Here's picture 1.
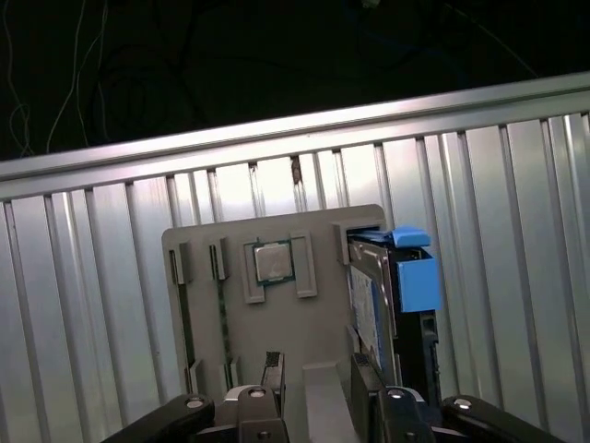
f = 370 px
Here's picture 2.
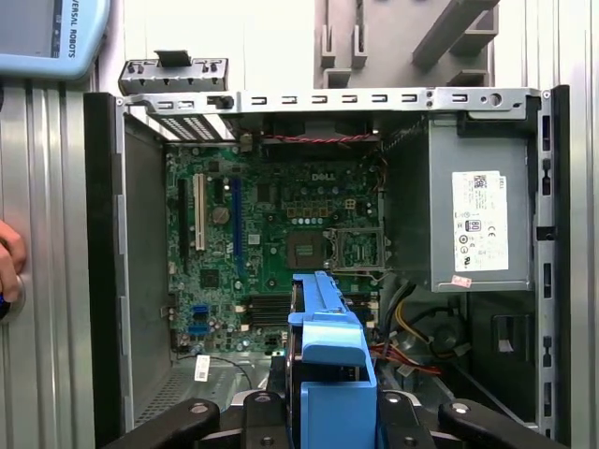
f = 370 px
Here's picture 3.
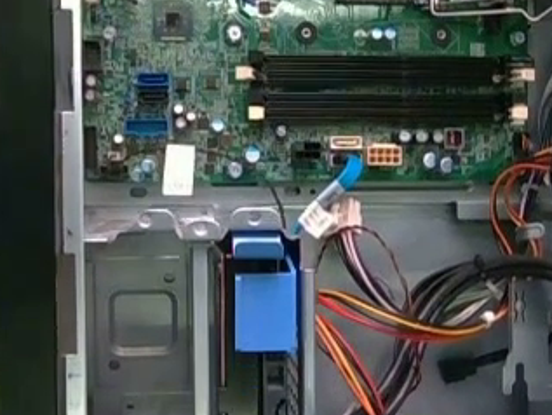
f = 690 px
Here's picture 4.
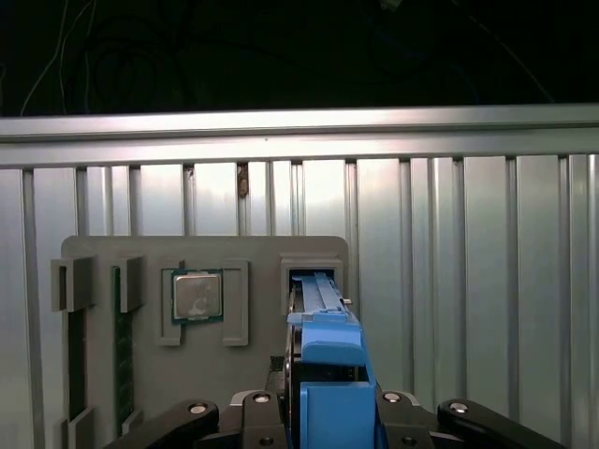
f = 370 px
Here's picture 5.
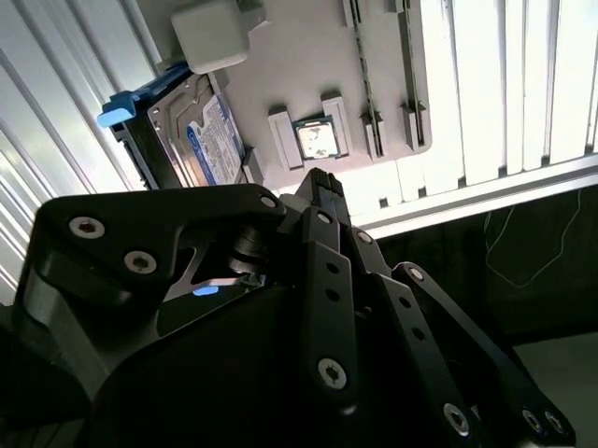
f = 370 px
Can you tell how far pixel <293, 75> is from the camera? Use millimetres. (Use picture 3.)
Roughly 367 millimetres from the viewpoint.
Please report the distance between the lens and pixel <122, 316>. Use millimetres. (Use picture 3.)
377 millimetres.
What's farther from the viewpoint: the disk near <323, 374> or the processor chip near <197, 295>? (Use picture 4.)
That's the processor chip.
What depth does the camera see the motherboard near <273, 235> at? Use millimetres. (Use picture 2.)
It's 427 millimetres away.
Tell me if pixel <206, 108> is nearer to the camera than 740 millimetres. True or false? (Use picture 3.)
true
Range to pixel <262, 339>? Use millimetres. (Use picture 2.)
I'd say 428 millimetres.
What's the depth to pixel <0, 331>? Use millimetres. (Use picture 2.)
Somewhere near 439 millimetres.
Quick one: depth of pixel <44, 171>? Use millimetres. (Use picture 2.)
The camera is 441 millimetres from pixel <44, 171>.
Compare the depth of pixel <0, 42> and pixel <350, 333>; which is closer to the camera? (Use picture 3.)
Pixel <0, 42>.
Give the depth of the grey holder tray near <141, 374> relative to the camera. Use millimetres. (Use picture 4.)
About 267 millimetres.
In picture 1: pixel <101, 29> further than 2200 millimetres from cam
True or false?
false
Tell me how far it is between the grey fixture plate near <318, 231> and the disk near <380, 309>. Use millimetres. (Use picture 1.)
approx 136 millimetres
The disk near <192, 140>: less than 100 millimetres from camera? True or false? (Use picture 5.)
false
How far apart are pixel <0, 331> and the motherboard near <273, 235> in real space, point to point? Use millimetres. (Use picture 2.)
approx 348 millimetres
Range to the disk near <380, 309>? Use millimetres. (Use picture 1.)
Its depth is about 213 millimetres.
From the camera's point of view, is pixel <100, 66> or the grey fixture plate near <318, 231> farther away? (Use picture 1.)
Pixel <100, 66>, I'd say.
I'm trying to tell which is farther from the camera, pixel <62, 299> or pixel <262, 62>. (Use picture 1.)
That would be pixel <262, 62>.
